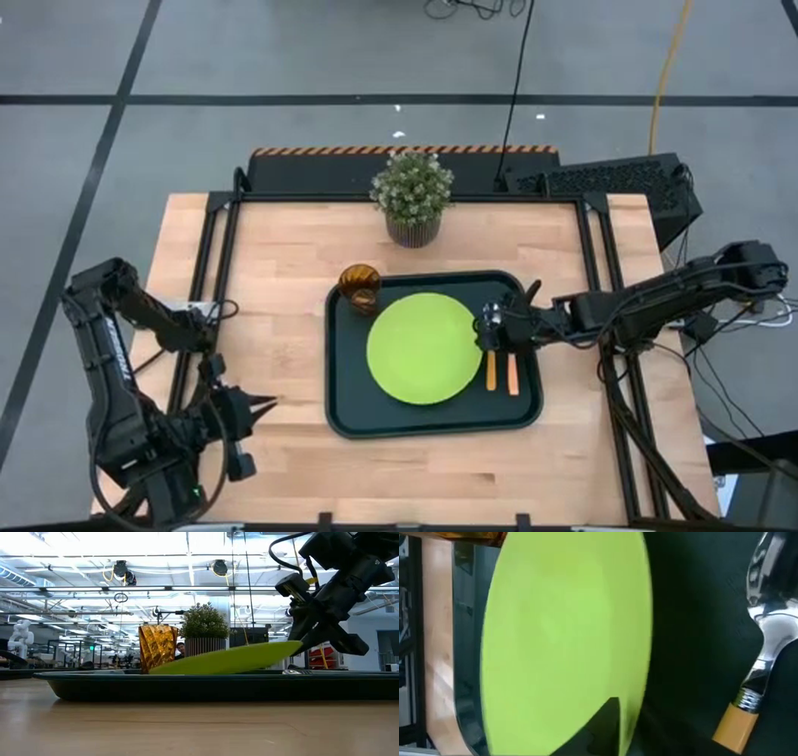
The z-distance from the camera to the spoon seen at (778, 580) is 0.10 meters.
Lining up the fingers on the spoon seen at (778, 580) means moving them 0.06 meters to the right and 0.05 meters up.
